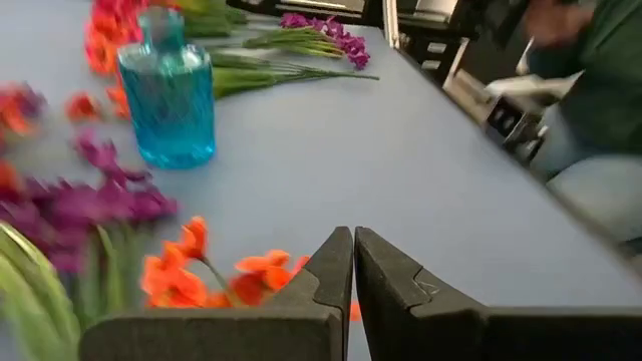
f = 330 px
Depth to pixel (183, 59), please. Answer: 227 millimeters
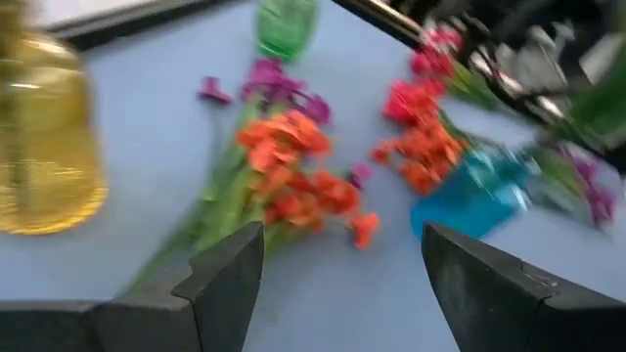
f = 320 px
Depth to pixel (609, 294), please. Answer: 359 millimeters
